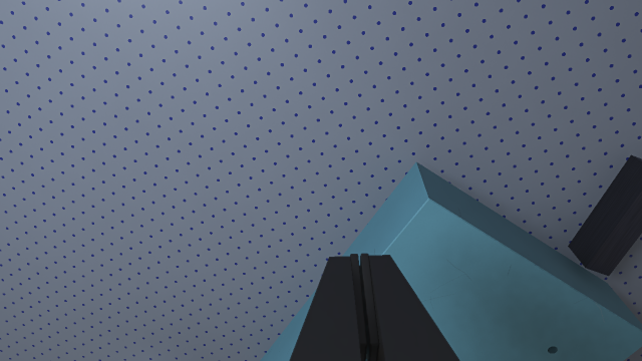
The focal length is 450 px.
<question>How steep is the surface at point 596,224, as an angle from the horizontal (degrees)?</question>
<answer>90</answer>
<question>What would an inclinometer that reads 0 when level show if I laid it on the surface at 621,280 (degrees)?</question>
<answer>0</answer>
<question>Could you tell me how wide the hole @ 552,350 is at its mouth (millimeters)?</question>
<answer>5</answer>
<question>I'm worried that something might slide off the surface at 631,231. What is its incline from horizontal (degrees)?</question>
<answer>0</answer>
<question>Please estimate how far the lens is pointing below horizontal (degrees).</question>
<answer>66</answer>
